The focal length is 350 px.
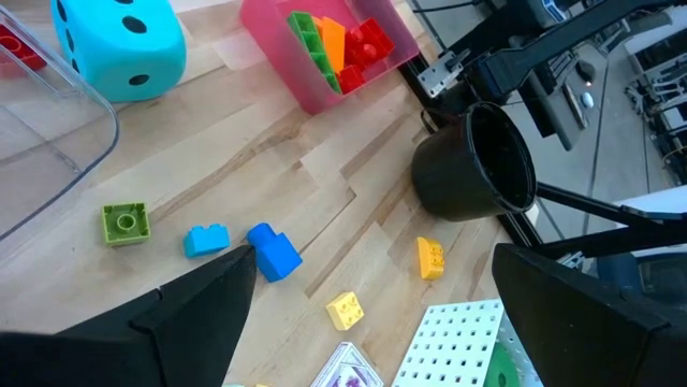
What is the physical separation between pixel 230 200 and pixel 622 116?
6469mm

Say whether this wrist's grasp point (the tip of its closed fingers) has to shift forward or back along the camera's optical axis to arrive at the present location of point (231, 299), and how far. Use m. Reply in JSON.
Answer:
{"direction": "back", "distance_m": 0.022}

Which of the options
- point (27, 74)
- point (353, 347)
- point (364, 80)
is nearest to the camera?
point (27, 74)

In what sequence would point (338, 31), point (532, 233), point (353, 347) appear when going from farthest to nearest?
point (532, 233)
point (338, 31)
point (353, 347)

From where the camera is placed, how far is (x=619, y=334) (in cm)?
6.4

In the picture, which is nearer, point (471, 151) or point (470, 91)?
point (471, 151)

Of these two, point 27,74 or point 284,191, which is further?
point 284,191

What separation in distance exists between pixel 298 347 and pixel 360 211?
0.19 meters

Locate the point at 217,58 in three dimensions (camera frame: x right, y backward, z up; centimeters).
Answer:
(-15.5, -41.4, 16.5)

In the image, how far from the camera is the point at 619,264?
6.607 ft

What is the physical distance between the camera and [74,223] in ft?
0.93

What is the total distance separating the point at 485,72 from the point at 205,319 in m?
0.60

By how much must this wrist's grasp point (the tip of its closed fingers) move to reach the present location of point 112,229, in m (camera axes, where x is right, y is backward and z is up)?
(-0.201, -0.171, -0.008)

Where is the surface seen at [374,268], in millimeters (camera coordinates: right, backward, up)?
(37, -467, -96)

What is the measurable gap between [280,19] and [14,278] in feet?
1.17

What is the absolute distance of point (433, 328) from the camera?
45.9cm

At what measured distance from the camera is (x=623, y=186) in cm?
433.6

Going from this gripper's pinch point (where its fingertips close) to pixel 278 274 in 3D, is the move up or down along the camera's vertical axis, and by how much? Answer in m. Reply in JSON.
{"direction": "down", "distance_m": 0.059}

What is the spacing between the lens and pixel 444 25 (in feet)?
9.12

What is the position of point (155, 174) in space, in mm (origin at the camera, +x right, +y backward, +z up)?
(-184, -332, 21)

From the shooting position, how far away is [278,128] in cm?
43.9

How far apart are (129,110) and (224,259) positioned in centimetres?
31.8

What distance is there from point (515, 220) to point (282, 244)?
0.56 metres

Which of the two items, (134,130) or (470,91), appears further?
(470,91)

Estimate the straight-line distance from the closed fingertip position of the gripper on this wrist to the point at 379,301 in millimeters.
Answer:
366

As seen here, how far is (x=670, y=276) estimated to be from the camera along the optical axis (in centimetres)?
202.5

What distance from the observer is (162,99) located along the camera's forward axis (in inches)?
14.11
